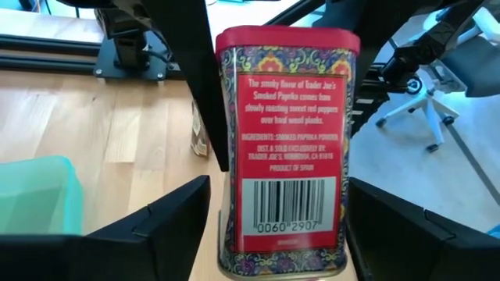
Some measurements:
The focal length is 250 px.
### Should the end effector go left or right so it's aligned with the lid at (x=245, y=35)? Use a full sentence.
Compared with the jaws, the lid at (x=245, y=35) is off to the left.

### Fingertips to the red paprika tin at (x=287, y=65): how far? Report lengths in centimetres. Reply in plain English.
Straight-line range from the fingertips to the red paprika tin at (x=287, y=65): 5.4 cm.

